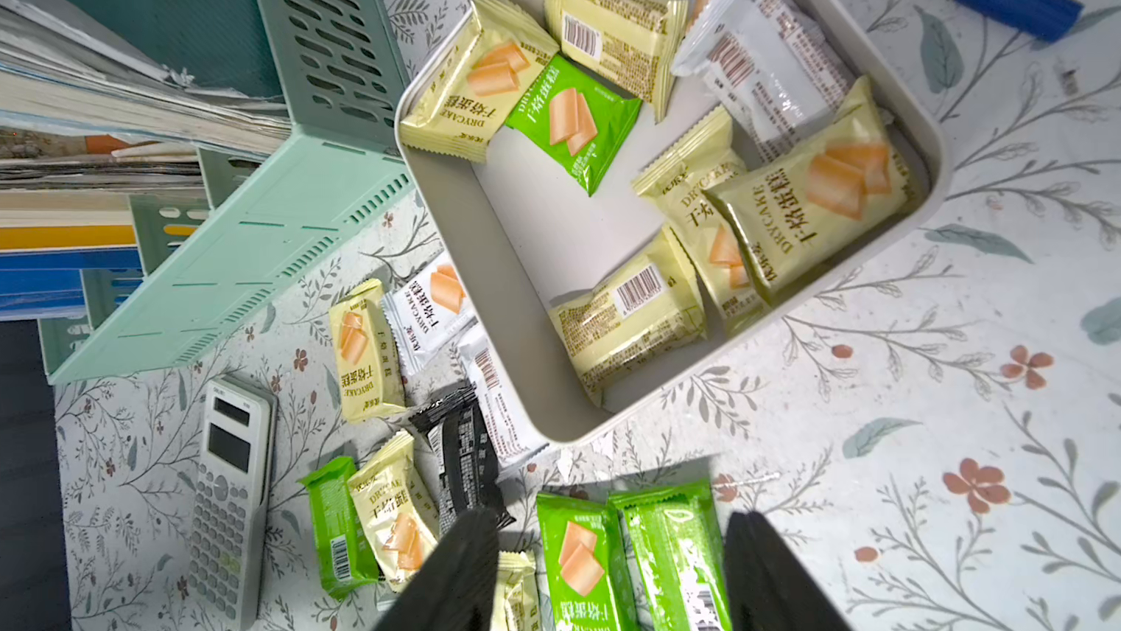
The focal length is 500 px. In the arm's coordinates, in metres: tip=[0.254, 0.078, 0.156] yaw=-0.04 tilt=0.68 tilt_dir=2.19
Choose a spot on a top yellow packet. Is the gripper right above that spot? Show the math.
Top yellow packet: at (811, 199)
Going straight down, the gripper lands at: (761, 392)
Gap right in the picture ~ 0.025 m
Gap up in the picture ~ 0.076 m
Picture right, in the arm's axes = (cos(yaw), sin(yaw)) = (cos(-0.04), sin(-0.04)) = (0.999, -0.040)
Picture up, in the arm's axes = (-sin(yaw), cos(yaw)) = (0.040, 0.999)
Move = gap right * picture right + gap up * picture up = 0.025 * (0.999, -0.040) + 0.076 * (0.040, 0.999) = (0.028, 0.075) m
Target = tip + move = (0.254, 0.078) + (0.028, 0.075) = (0.282, 0.153) m
Length of the move = sqrt(0.028**2 + 0.075**2) = 0.080 m
Lined up (within 0.02 m)? 0.080 >= 0.02, so no
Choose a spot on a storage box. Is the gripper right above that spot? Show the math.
Storage box: at (565, 218)
Going straight down, the gripper lands at: (761, 392)
Gap right in the picture ~ -0.104 m
Gap up in the picture ~ 0.079 m
Picture right, in the arm's axes = (cos(yaw), sin(yaw)) = (cos(-0.04), sin(-0.04)) = (0.999, -0.040)
Picture up, in the arm's axes = (-sin(yaw), cos(yaw)) = (0.040, 0.999)
Move = gap right * picture right + gap up * picture up = -0.104 * (0.999, -0.040) + 0.079 * (0.040, 0.999) = (-0.101, 0.083) m
Target = tip + move = (0.254, 0.078) + (-0.101, 0.083) = (0.153, 0.161) m
Length of the move = sqrt((-0.101)**2 + 0.083**2) = 0.131 m
Lined up (within 0.02 m)? 0.131 >= 0.02, so no
